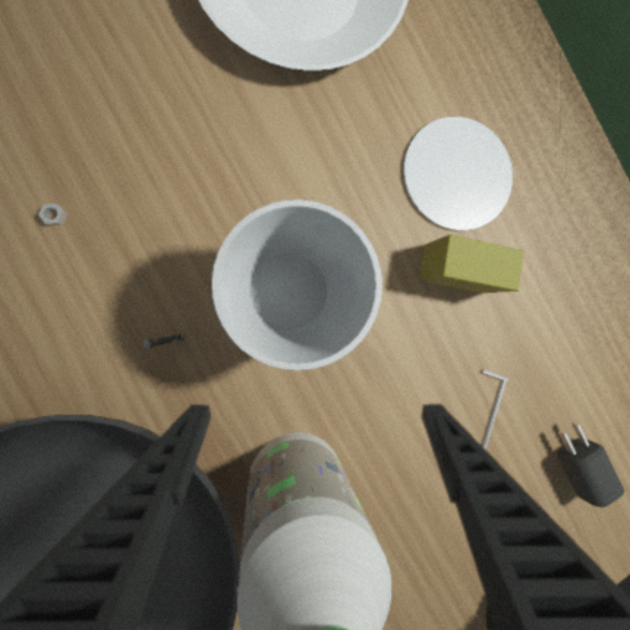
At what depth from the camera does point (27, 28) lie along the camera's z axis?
0.25 metres

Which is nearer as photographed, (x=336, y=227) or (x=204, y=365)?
(x=336, y=227)

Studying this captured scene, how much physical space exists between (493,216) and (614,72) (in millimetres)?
375

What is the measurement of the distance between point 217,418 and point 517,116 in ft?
1.09

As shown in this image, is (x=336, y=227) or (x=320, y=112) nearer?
(x=336, y=227)

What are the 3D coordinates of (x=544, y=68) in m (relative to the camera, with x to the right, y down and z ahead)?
(0.192, -0.207, 0.299)

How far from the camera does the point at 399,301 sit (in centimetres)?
28.6

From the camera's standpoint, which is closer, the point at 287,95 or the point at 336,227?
the point at 336,227

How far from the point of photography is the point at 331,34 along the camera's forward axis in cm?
27.1

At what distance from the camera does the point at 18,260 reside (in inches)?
9.88

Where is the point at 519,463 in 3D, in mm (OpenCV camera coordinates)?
(159, 115, 302)

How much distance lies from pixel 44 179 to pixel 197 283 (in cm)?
12.3

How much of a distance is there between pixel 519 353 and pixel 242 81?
0.30 m

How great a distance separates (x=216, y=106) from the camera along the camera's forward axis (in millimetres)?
265

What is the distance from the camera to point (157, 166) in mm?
261

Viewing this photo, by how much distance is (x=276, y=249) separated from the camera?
25.6 centimetres

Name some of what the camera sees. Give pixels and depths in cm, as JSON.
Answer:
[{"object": "coaster", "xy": [457, 173], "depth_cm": 28.7}, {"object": "block", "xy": [472, 264], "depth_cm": 25.0}, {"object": "cup", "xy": [296, 284], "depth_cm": 27.2}, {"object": "nut", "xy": [49, 210], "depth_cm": 25.0}, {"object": "hex key", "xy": [497, 403], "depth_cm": 29.5}, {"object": "bolt", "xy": [163, 340], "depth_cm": 25.9}]

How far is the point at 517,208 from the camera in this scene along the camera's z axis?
0.30 metres
